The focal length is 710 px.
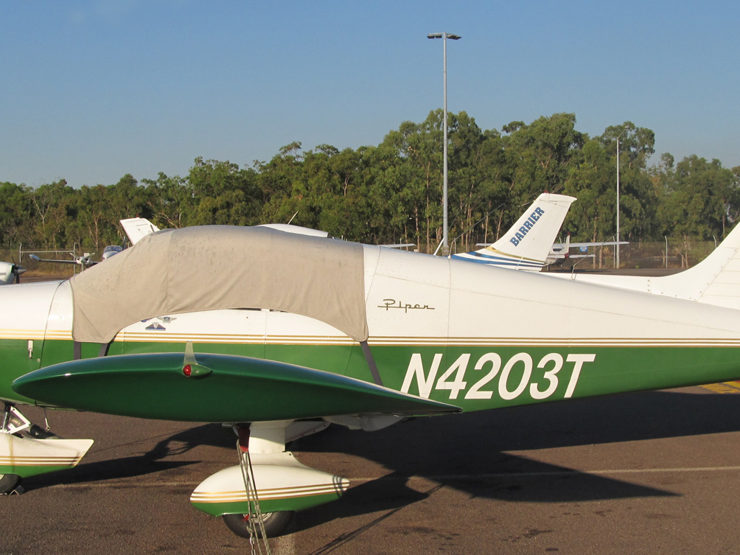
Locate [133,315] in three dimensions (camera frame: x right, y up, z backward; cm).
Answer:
(-167, -27, -513)

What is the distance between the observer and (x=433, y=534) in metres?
4.58

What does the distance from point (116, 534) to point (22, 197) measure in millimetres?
69088

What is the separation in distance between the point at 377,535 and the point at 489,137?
6406 cm

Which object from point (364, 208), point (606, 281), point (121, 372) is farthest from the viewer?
point (364, 208)

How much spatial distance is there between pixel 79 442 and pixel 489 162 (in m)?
60.3

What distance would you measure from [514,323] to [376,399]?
1589 mm

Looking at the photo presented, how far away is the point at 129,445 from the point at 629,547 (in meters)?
4.69

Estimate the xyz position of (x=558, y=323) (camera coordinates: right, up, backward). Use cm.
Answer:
(142, -34, -530)

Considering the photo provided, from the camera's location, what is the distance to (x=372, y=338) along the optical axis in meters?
5.15

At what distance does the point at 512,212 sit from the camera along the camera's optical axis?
214 feet

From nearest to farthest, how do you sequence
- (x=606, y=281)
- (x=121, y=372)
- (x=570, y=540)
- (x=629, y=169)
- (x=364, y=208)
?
(x=121, y=372), (x=570, y=540), (x=606, y=281), (x=364, y=208), (x=629, y=169)

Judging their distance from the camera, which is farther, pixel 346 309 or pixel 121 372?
pixel 346 309

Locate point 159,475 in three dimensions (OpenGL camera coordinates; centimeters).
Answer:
(-173, -164, -594)

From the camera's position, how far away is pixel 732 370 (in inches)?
218

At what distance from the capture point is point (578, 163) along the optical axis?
236 ft

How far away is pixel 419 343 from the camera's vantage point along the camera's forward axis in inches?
204

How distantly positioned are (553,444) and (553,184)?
6727 centimetres

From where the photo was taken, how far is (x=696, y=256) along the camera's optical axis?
6144cm

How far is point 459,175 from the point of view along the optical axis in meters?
60.4

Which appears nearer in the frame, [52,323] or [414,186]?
[52,323]

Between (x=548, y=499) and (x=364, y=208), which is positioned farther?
(x=364, y=208)

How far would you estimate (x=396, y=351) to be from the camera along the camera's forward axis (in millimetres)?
5166
